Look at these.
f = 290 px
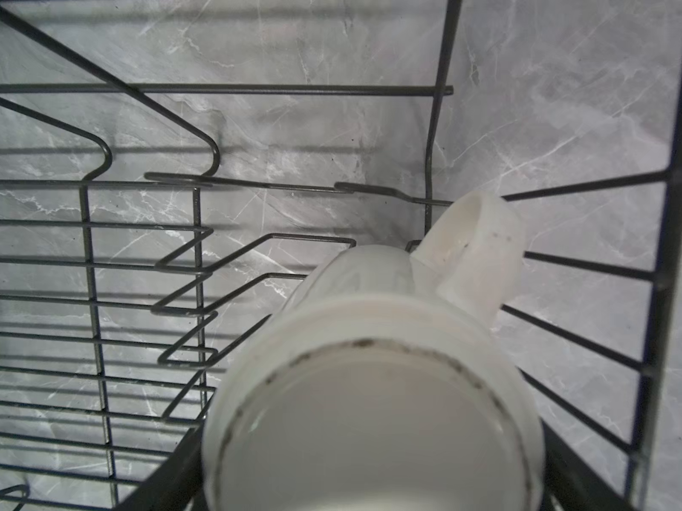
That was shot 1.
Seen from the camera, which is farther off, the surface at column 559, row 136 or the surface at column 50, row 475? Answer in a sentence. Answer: Out of the surface at column 559, row 136 and the surface at column 50, row 475, the one further from the camera is the surface at column 50, row 475.
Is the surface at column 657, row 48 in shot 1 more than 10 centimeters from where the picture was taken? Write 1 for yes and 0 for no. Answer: 1
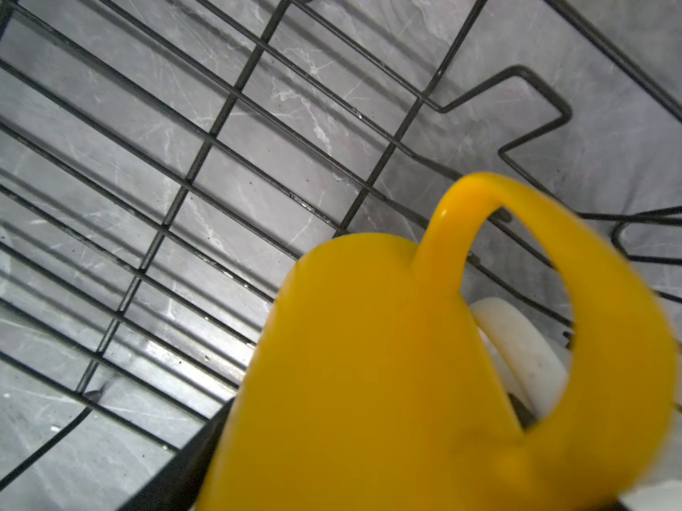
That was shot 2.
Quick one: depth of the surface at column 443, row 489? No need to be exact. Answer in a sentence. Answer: The estimated depth of the surface at column 443, row 489 from the camera is 5 centimeters.
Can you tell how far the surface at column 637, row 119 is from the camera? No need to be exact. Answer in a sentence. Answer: From the lens, the surface at column 637, row 119 is about 15 centimeters away.
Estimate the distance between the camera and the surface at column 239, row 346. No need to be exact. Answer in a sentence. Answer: Along the camera's viewing axis, the surface at column 239, row 346 is 19 centimeters out.
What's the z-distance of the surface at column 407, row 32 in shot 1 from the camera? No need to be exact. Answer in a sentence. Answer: The estimated depth of the surface at column 407, row 32 in shot 1 from the camera is 17 centimeters.
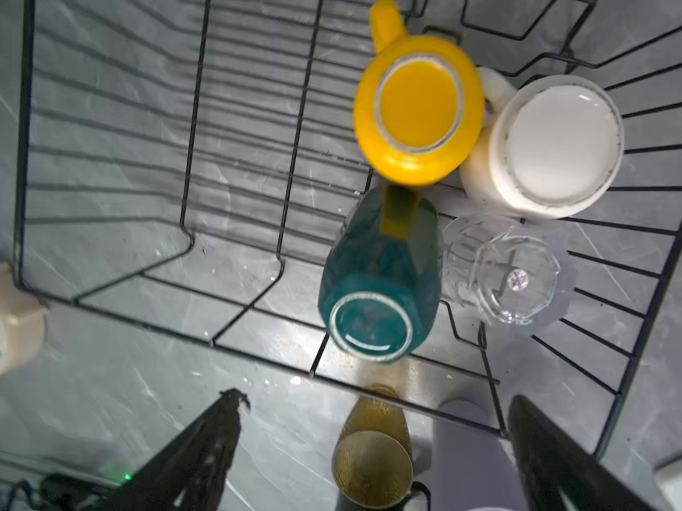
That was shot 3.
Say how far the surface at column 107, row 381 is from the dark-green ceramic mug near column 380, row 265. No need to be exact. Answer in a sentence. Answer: The straight-line distance between the surface at column 107, row 381 and the dark-green ceramic mug near column 380, row 265 is 42 centimeters.
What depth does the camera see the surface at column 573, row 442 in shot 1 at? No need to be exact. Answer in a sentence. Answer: Along the camera's viewing axis, the surface at column 573, row 442 in shot 1 is 19 centimeters out.
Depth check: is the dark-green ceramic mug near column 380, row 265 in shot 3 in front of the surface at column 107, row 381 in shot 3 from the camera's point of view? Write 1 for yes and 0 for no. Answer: 1
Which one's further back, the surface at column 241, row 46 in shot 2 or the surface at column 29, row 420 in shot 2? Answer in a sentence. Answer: Seen from the camera, of the surface at column 241, row 46 in shot 2 and the surface at column 29, row 420 in shot 2 the further one is the surface at column 29, row 420 in shot 2.
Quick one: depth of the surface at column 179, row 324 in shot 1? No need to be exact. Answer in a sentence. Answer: The estimated depth of the surface at column 179, row 324 in shot 1 from the camera is 23 centimeters.
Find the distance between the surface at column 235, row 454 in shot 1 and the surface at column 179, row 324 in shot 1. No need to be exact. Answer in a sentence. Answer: The distance separating the surface at column 235, row 454 in shot 1 and the surface at column 179, row 324 in shot 1 is roughly 18 centimeters.
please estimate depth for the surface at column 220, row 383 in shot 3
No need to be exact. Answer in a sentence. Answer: The range from the camera to the surface at column 220, row 383 in shot 3 is 37 centimeters.
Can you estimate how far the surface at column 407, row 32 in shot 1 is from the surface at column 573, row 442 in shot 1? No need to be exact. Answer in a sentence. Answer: The surface at column 573, row 442 in shot 1 and the surface at column 407, row 32 in shot 1 are 28 centimeters apart.
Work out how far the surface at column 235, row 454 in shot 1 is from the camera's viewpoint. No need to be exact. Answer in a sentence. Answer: Relative to the camera, the surface at column 235, row 454 in shot 1 sits at a depth of 7 centimeters.
